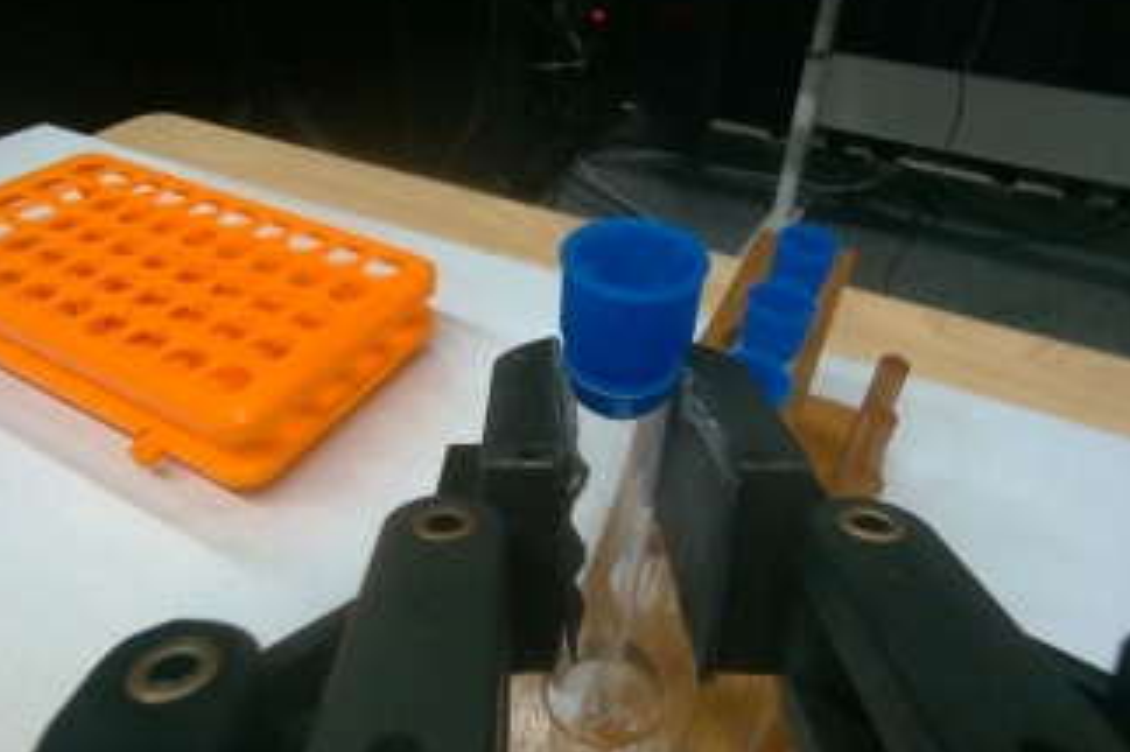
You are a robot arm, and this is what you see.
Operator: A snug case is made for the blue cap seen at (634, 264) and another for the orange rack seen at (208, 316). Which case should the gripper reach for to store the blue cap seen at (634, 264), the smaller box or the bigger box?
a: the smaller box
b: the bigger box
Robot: a
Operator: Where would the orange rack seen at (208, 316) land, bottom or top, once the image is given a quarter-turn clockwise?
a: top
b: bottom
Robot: a
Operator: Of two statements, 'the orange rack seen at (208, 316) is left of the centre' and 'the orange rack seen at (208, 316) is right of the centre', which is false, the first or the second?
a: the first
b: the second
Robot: b
